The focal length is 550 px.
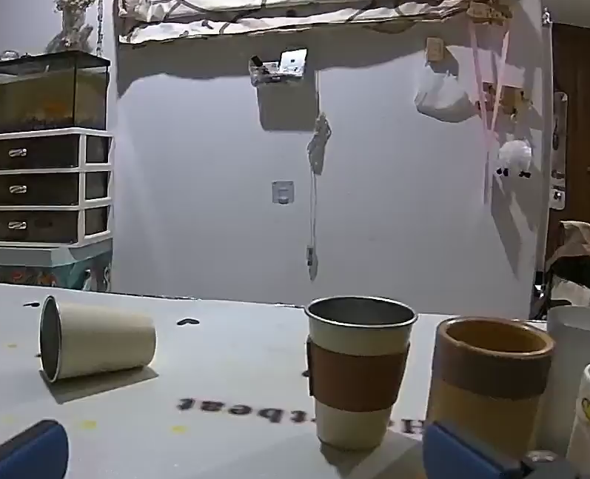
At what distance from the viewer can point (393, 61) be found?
1.27m

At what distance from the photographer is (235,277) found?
4.587 feet

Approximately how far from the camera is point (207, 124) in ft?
4.44

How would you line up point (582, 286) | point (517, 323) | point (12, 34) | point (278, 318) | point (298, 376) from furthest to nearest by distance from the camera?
point (12, 34) → point (582, 286) → point (278, 318) → point (298, 376) → point (517, 323)

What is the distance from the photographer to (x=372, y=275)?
1.35 m

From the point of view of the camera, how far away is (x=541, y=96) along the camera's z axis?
4.017 ft

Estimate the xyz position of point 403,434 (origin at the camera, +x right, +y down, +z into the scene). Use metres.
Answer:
(0.087, 0.151, 0.410)

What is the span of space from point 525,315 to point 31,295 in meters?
1.12

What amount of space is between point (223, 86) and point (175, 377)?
0.98 m

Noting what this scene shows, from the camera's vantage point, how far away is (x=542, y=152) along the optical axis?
124.0cm

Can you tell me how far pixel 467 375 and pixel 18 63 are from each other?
4.371ft

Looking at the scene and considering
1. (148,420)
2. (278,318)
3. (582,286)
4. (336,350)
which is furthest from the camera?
(582,286)

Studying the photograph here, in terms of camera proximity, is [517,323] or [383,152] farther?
[383,152]

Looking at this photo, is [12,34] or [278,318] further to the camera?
[12,34]

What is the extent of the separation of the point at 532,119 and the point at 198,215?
87.1cm

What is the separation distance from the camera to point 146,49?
1.35 meters

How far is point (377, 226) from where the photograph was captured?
1.33m

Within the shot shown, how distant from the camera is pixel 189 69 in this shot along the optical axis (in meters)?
1.34

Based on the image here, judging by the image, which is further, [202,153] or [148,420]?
[202,153]

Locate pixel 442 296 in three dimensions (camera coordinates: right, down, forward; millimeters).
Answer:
(365, 136, 1327)

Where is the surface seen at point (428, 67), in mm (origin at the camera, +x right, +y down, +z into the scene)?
(324, -414, 1256)

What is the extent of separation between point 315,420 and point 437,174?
3.177 ft

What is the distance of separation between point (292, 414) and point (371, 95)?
99.8cm
